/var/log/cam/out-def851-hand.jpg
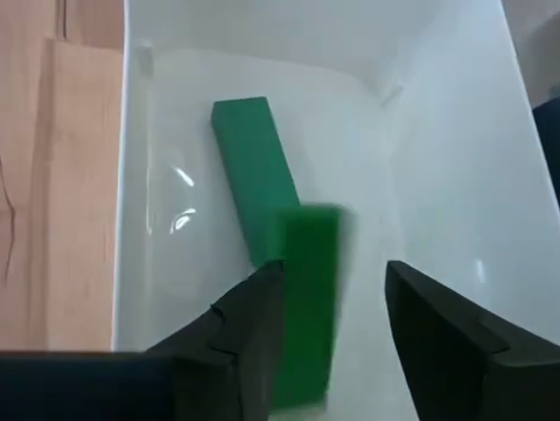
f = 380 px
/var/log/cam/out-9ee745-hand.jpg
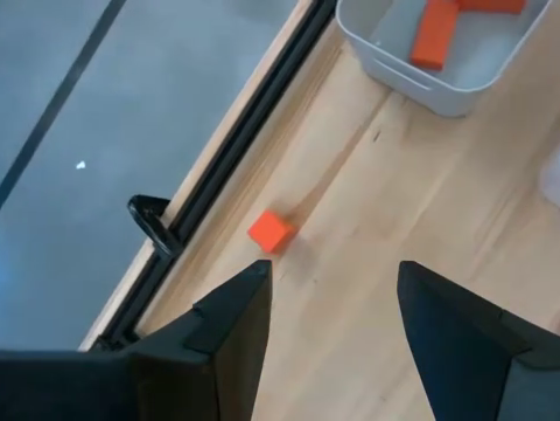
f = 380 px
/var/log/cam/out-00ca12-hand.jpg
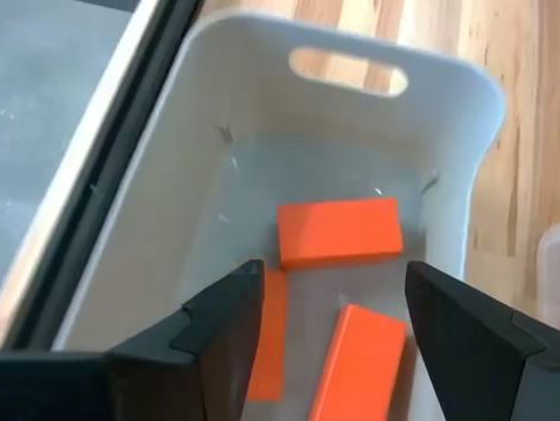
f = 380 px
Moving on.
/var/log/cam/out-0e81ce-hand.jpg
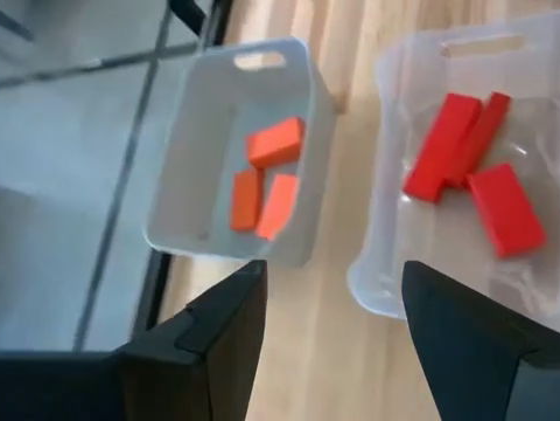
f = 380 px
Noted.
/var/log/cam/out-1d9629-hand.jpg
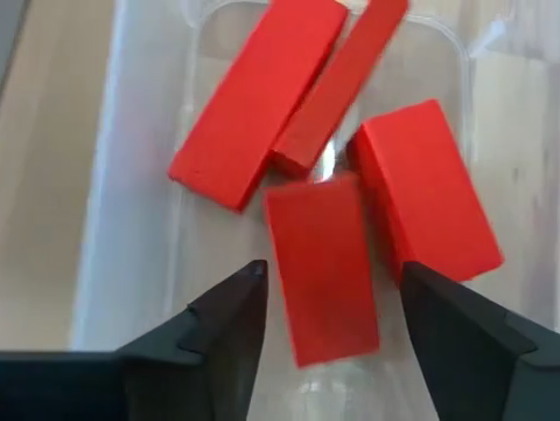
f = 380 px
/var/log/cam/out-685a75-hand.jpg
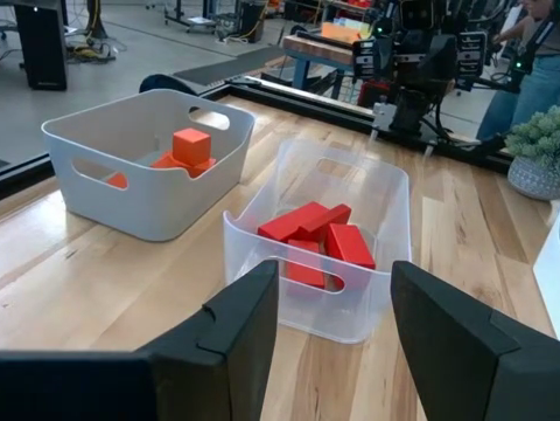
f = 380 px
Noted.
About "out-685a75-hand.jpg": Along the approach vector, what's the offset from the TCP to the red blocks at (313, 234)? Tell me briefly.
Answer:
0.256 m ahead.
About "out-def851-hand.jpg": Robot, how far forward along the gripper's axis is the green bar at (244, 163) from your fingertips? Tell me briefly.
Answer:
0.064 m ahead.
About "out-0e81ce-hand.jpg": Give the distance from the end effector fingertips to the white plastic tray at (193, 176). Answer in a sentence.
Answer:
It measures 0.307 m.
